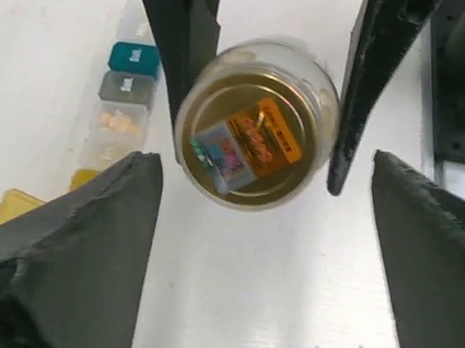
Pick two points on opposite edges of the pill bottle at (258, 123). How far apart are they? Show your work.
Real size ≈ 5.4 cm
Endpoints: (196, 186), (319, 63)
Apparent size = √((319 − 196)² + (186 − 63)²) = 174 px
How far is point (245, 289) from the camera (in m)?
0.337
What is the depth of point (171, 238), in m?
0.351
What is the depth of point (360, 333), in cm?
32.8
